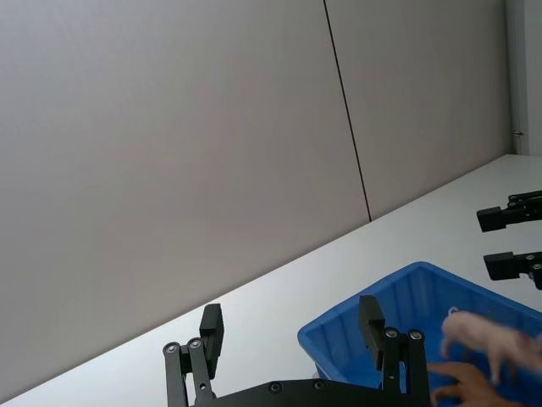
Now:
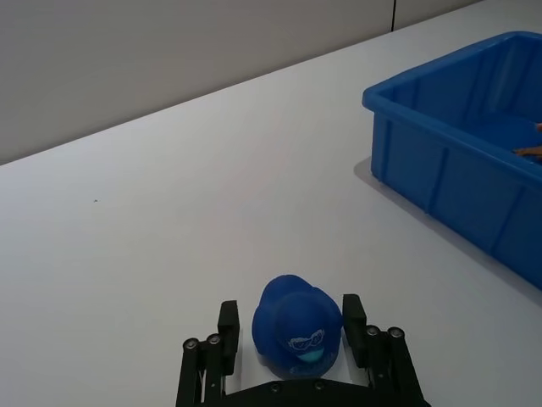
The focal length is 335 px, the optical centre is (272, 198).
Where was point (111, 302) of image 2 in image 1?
out of view
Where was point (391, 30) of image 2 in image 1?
[370, 219]
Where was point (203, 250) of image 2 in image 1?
out of view
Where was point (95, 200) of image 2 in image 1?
out of view
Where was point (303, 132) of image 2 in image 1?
[282, 339]
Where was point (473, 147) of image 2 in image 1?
hidden
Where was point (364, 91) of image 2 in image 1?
[299, 331]
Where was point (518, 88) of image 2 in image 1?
[435, 300]
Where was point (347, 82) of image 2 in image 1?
[324, 283]
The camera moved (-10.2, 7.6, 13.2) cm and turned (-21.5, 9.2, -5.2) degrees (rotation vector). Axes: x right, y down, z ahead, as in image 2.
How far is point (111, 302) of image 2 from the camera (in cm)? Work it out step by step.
Same point in image 1: out of view, so can't triangulate
Estimated depth ≈ 21.1 cm
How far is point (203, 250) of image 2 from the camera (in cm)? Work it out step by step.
Same point in image 1: out of view, so can't triangulate
Estimated depth ≈ 23.5 cm
